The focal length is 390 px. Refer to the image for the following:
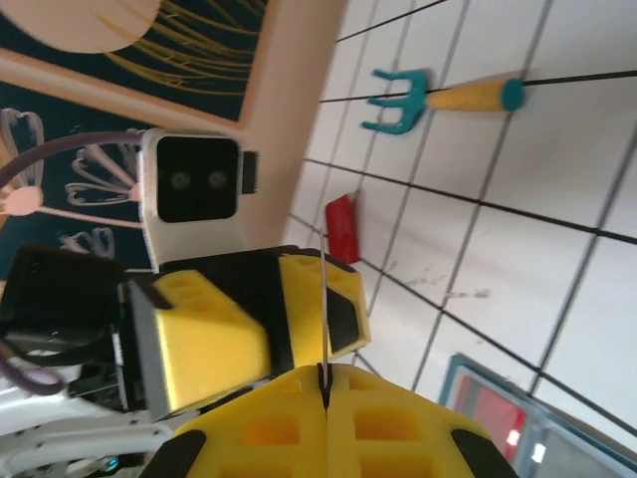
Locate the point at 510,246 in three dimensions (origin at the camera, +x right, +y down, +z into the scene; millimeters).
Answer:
(148, 3, 302)

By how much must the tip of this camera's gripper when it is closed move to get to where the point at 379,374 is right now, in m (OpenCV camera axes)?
(0.063, 0.105, 0.322)

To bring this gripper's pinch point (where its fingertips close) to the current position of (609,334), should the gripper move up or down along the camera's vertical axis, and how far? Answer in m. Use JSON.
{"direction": "down", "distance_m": 0.020}

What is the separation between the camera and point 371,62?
1.772 ft

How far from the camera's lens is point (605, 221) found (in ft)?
0.803

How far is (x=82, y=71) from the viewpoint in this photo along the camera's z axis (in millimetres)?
593

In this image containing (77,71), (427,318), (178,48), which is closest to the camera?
(427,318)

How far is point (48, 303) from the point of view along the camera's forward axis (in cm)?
21.8

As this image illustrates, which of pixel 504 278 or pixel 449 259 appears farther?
pixel 449 259

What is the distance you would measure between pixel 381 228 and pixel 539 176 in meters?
0.191

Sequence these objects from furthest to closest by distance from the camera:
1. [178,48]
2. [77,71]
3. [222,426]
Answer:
[178,48]
[77,71]
[222,426]

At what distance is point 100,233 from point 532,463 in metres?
0.658

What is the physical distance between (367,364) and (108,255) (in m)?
0.482

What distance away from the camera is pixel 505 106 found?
0.308 metres

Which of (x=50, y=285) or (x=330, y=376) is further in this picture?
(x=50, y=285)

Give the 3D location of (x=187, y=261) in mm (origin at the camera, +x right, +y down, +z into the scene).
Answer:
(-62, 9, 187)

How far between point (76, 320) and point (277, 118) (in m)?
0.569

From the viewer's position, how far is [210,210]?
7.89 inches

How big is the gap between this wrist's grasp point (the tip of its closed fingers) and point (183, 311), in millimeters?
58

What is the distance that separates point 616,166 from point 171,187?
0.867 ft

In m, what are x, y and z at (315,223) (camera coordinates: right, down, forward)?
(-0.005, -0.030, 0.612)

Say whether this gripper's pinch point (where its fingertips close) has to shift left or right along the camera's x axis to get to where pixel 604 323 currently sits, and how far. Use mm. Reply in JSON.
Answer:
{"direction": "right", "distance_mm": 171}

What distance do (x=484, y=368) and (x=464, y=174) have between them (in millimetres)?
168

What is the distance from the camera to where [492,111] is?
327 mm

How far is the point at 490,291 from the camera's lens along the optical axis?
0.311 m

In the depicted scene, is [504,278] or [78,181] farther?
[78,181]

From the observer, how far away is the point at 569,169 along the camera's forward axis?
270 millimetres
